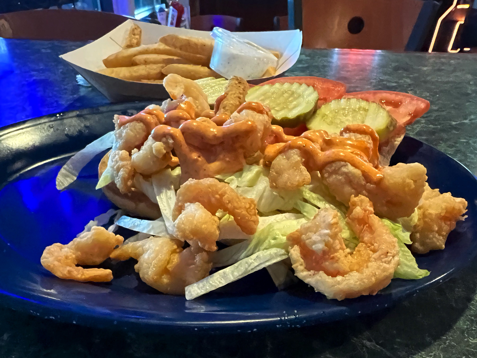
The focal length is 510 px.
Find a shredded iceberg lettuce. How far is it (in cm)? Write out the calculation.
Position in the image: (235, 272)
Edges: (185, 294), (285, 251)
Size in the image = sqrt((285 - 185)^2 + (294 - 251)^2) = 109 px
Physical size: about 4.5 cm
Distance = focal length * physical size / size in the image = 510 * 4.5 / 109 = 21.1 cm
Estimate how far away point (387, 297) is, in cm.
19.5
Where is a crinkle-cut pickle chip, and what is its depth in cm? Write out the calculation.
Position in the image: (353, 115)
Edges: (311, 117), (395, 119)
Size in the image = sqrt((395 - 311)^2 + (119 - 117)^2) = 84 px
Physical size: about 4.5 cm
Distance = focal length * physical size / size in the image = 510 * 4.5 / 84 = 27.3 cm
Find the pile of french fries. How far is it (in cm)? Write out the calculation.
Position in the image: (160, 58)
Edges: (103, 61), (211, 55)
Size in the image = sqrt((211 - 103)^2 + (61 - 55)^2) = 108 px
Physical size: about 8.0 cm
Distance = focal length * physical size / size in the image = 510 * 8.0 / 108 = 37.8 cm
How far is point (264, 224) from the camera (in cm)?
22.9
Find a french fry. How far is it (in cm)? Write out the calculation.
Position in the image: (145, 49)
Edges: (102, 60), (207, 58)
Size in the image = sqrt((207 - 102)^2 + (60 - 58)^2) = 105 px
Physical size: about 7.8 cm
Distance = focal length * physical size / size in the image = 510 * 7.8 / 105 = 37.9 cm
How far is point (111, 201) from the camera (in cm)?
26.7
